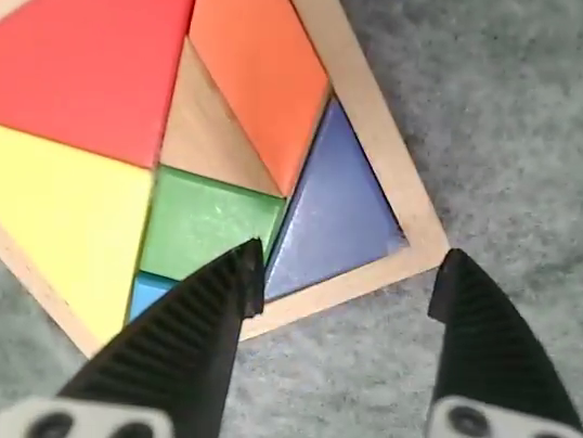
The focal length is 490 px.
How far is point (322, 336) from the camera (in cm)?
17.2
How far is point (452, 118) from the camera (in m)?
0.13
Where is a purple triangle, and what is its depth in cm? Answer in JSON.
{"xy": [333, 210], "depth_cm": 14.5}
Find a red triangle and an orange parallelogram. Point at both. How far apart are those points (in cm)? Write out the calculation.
Red triangle: pixel (89, 48), depth ≈ 12.7 cm
Orange parallelogram: pixel (262, 48), depth ≈ 12.4 cm
Gap across the image ≈ 4.5 cm
Depth gap = 12.7 - 12.4 = 0.3 cm
Total distance = √(gap across the image² + depth gap²) = √(4.5² + 0.3²) = 4.5 cm
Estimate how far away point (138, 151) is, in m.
0.14
